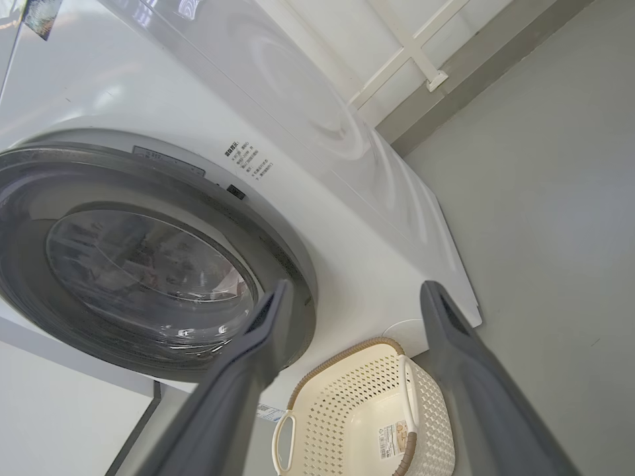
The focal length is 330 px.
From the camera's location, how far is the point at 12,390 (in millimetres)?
1482

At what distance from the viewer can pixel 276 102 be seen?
1.423 ft

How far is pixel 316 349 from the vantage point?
593 mm

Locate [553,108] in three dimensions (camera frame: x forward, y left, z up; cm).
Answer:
(74.5, -56.3, 31.3)

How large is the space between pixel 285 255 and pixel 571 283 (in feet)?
1.494

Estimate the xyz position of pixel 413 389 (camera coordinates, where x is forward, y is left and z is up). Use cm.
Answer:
(43.4, -13.5, -21.5)

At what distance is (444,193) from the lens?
0.878 metres

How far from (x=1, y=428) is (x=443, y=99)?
233.6 cm

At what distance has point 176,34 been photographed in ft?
1.133

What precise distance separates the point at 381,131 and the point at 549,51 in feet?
1.922

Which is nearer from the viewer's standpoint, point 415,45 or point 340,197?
point 340,197

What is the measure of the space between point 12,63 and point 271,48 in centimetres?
33.9

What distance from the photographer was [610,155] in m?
0.556

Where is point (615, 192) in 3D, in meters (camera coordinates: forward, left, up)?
(0.507, -0.505, 0.079)

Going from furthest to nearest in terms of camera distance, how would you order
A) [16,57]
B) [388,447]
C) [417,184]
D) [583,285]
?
[417,184] > [388,447] > [583,285] > [16,57]

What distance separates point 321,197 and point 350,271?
127mm

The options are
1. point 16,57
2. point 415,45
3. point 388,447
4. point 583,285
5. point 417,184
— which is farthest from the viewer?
point 415,45

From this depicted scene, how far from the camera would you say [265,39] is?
1.818 ft

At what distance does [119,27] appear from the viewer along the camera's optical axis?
306 millimetres

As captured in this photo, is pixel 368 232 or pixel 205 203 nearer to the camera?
pixel 205 203

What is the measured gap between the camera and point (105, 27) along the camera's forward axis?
1.010 ft

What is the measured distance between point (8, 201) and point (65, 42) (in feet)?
0.633

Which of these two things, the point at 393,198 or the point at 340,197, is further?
the point at 393,198
